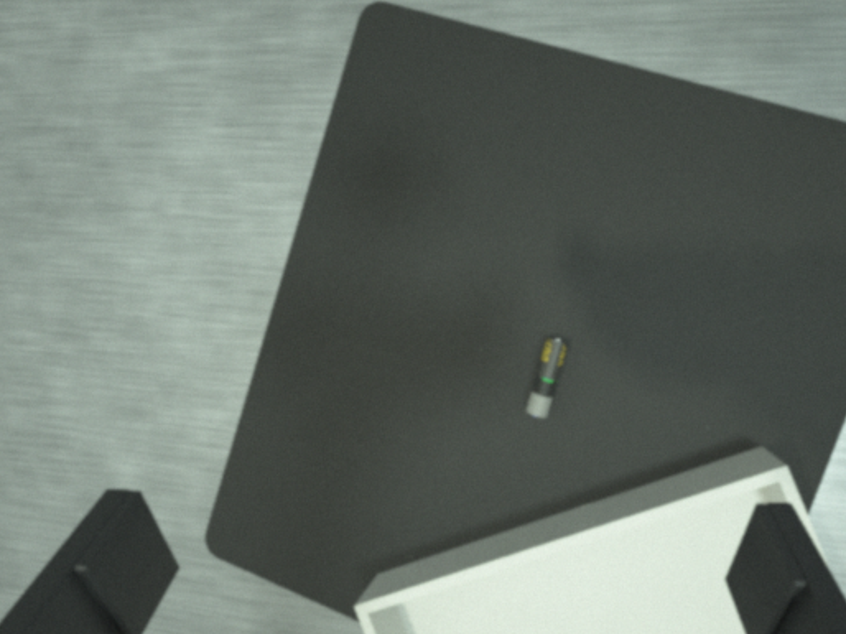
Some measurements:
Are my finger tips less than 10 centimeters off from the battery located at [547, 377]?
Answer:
Nope
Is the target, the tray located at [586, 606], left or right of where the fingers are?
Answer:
Right
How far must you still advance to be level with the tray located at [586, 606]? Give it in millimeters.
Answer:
Approximately 133 millimeters
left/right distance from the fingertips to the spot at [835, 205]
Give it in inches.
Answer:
Right: 8.4 inches
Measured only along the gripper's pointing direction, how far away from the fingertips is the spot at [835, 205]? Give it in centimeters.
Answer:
Approximately 24.8 centimeters
